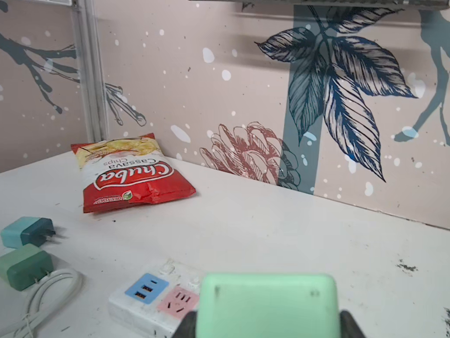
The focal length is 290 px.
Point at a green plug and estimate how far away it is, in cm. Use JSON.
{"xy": [26, 264], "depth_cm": 34.8}
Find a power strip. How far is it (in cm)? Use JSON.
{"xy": [151, 302], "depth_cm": 30.7}
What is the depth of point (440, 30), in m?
0.50
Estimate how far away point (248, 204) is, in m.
0.56
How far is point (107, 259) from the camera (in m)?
0.40
